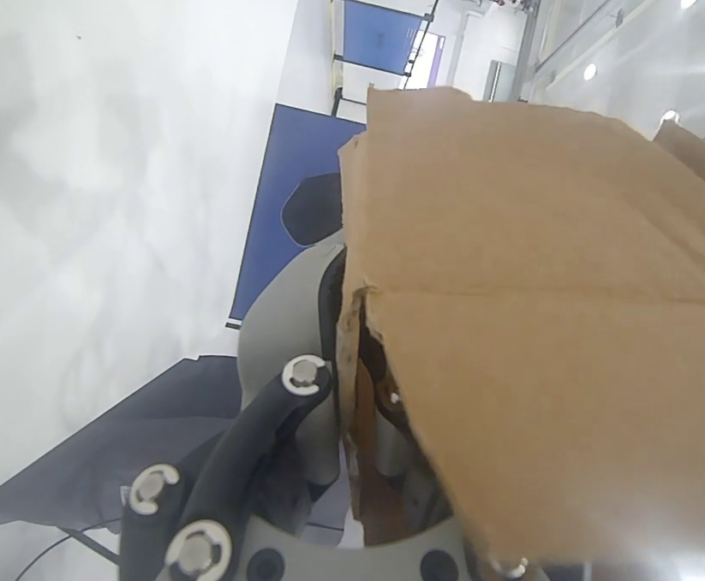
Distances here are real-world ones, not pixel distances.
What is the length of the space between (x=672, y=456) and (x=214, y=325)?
559 mm

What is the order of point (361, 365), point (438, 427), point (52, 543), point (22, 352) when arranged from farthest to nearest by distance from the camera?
point (52, 543), point (22, 352), point (361, 365), point (438, 427)

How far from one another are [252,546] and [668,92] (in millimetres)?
6219

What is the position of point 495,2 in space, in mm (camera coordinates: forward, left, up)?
(5917, -2140, 4307)

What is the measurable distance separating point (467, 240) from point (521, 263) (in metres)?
0.01

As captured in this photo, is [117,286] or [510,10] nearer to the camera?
[117,286]

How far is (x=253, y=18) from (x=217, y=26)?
11.3 centimetres

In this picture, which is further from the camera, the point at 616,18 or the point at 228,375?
the point at 616,18

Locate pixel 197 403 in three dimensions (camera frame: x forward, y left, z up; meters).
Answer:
(0.883, 0.334, -0.243)

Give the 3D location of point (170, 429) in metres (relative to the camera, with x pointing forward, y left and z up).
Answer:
(0.822, 0.365, -0.279)

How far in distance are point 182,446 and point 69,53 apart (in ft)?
2.48

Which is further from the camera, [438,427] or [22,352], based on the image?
[22,352]

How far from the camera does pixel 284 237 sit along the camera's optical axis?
710 mm

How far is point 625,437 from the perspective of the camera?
6.6cm

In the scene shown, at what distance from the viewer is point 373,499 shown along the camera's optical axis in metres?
0.09

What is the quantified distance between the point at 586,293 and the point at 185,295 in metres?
0.41

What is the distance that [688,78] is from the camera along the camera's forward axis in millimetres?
4252

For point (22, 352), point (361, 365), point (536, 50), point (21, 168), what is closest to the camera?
point (361, 365)

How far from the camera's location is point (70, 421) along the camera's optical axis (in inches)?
10.38

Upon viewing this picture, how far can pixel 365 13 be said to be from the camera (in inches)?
169.43

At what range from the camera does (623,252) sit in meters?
0.09

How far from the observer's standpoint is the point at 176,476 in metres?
0.08

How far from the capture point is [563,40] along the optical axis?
5.57 m
